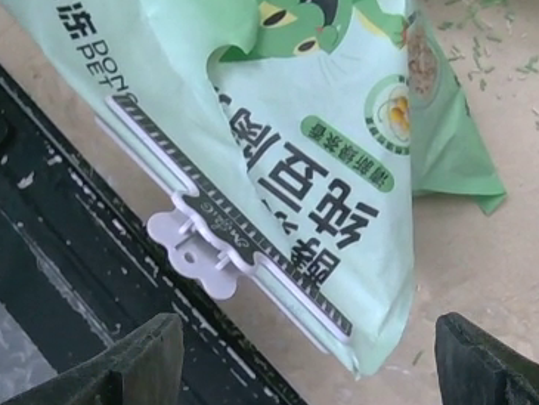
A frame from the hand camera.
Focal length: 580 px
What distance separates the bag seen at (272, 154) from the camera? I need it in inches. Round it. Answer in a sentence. The range from the camera to the bag seen at (272, 154) is 11 inches.
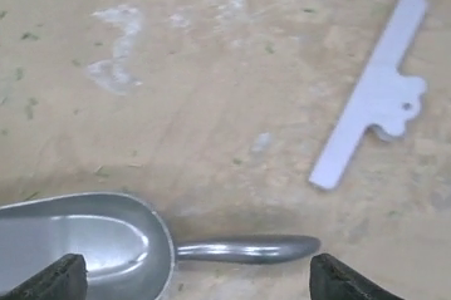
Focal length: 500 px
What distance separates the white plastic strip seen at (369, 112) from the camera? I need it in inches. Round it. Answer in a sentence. The range from the camera to the white plastic strip seen at (369, 112) is 14 inches.
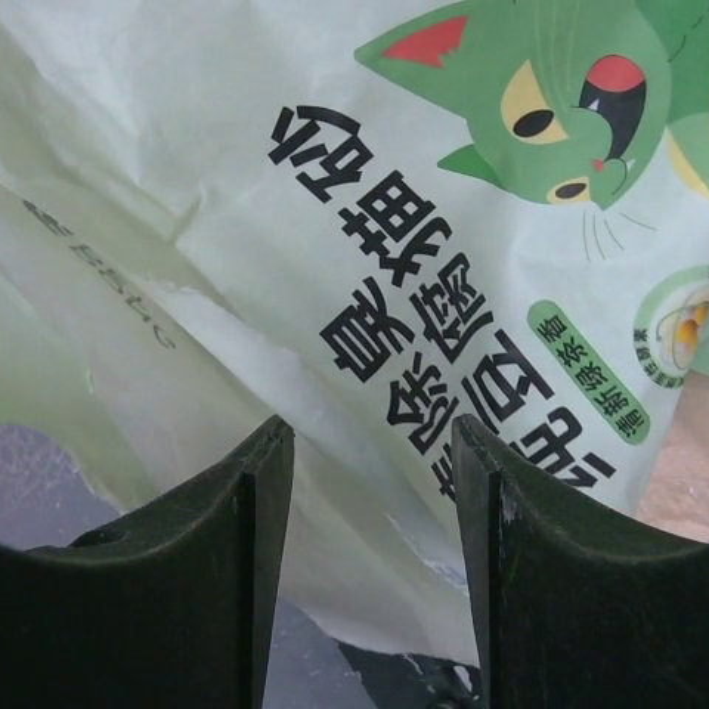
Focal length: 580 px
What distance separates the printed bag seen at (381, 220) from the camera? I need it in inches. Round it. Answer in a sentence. The range from the camera to the printed bag seen at (381, 220) is 7 inches.
